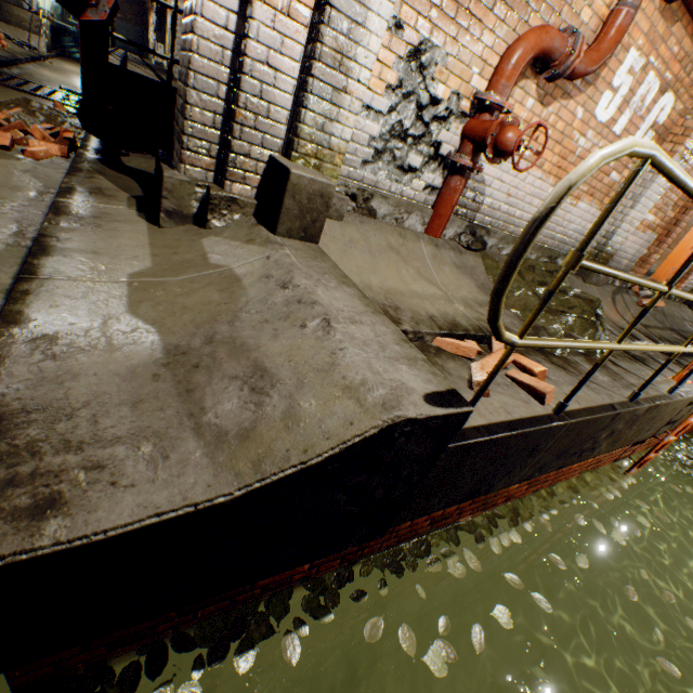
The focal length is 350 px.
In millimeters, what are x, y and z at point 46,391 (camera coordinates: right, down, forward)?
(-1061, 159, 1224)

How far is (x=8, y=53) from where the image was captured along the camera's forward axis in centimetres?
800

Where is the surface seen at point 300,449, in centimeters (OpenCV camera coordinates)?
(-16, 35, 118)

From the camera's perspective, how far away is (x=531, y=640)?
19.1 ft

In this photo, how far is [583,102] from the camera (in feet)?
12.0

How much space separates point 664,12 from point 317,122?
3.86 m

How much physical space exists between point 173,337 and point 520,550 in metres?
6.65

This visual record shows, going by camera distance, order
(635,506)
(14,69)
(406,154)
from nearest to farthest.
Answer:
(406,154) → (14,69) → (635,506)

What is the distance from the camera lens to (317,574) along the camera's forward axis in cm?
211

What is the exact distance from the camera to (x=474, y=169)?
322 centimetres

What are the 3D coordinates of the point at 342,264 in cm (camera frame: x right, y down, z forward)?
(-3, -63, 269)

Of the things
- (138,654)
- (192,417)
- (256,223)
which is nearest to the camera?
(192,417)

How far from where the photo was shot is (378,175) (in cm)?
315

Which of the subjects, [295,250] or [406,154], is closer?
[295,250]

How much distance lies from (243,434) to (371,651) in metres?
4.92

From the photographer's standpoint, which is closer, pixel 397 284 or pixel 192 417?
pixel 192 417

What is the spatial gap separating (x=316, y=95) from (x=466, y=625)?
7.12 meters

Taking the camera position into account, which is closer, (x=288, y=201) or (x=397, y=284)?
(x=288, y=201)

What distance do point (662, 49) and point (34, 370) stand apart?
6.05 meters

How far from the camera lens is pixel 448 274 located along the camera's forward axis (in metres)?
3.44

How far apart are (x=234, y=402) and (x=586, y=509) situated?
5.79m

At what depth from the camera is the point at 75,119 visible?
5.02m

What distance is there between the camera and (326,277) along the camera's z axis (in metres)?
2.12
